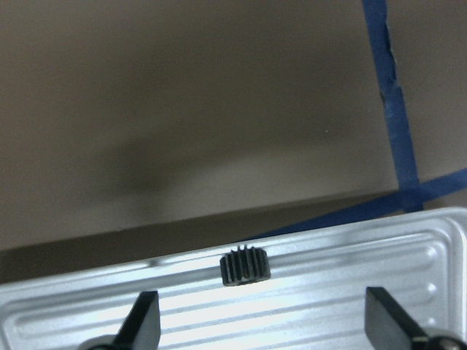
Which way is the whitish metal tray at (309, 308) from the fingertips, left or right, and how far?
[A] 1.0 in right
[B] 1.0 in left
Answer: [A]
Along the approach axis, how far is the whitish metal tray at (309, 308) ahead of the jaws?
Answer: 0.4 in
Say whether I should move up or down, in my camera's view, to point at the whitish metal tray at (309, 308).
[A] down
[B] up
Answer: [A]
